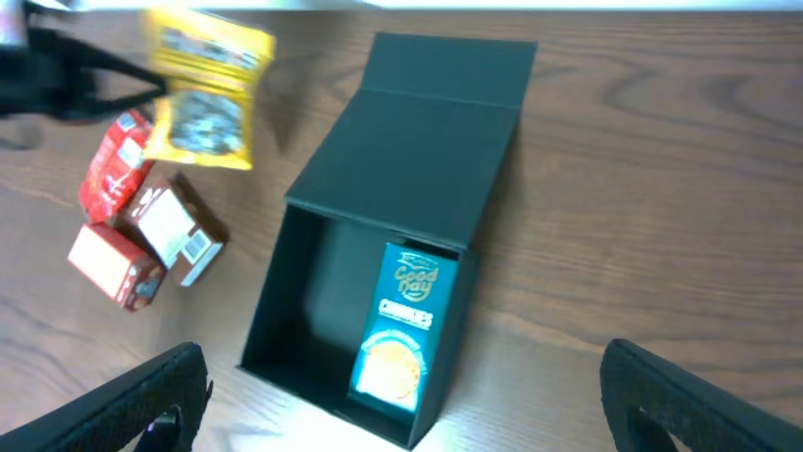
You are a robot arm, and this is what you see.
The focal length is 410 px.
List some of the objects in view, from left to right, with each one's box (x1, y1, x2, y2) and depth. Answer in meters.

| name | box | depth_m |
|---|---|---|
| red and white box | [68, 223, 166, 311] | 0.548 |
| red snack packet | [79, 109, 153, 223] | 0.603 |
| brown and white box | [127, 175, 226, 286] | 0.542 |
| black open box | [240, 34, 536, 448] | 0.424 |
| blue cookie package | [350, 244, 457, 413] | 0.398 |

